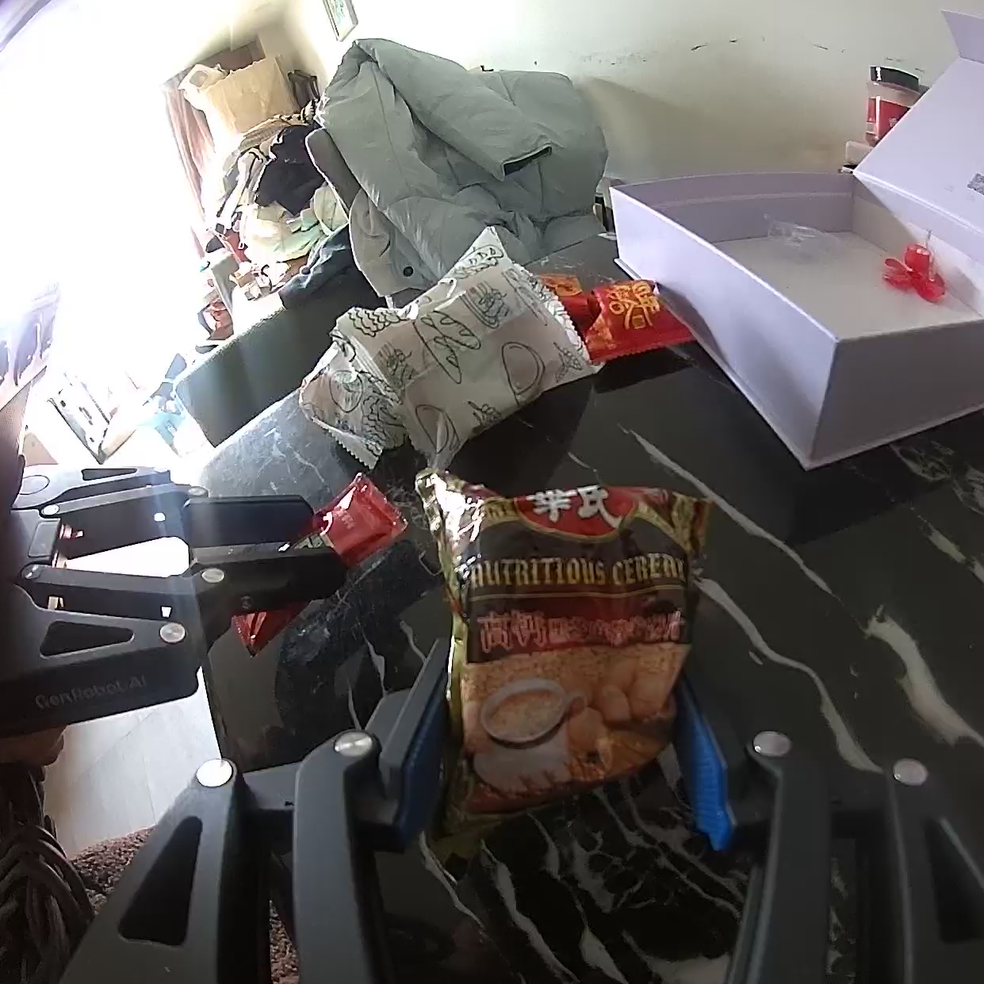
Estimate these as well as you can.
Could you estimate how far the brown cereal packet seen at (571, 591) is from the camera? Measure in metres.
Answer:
0.100 metres
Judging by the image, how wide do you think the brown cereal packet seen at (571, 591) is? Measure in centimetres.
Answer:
4.9 centimetres
